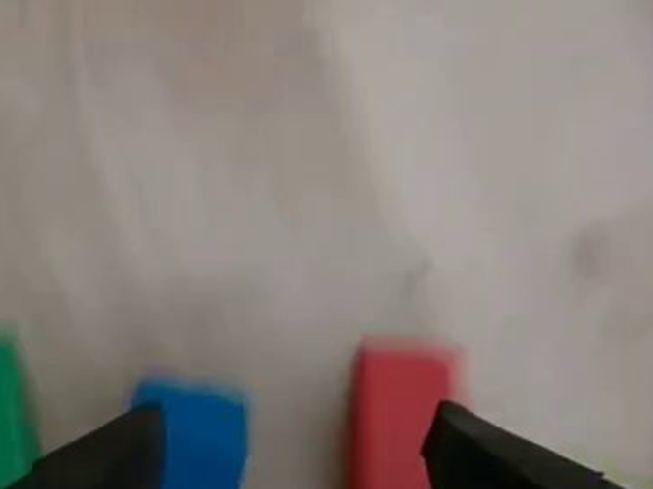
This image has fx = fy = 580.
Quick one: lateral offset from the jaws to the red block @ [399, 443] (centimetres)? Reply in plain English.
About 2.8 cm right.
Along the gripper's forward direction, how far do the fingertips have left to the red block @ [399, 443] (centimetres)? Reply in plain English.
3.2 cm ahead.
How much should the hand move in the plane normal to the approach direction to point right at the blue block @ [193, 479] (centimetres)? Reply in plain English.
It's 2.4 cm left and 2.7 cm down.
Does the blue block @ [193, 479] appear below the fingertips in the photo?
Yes.
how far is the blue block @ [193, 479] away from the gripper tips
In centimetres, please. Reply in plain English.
Approximately 4.1 cm.
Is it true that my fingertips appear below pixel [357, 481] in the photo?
No.
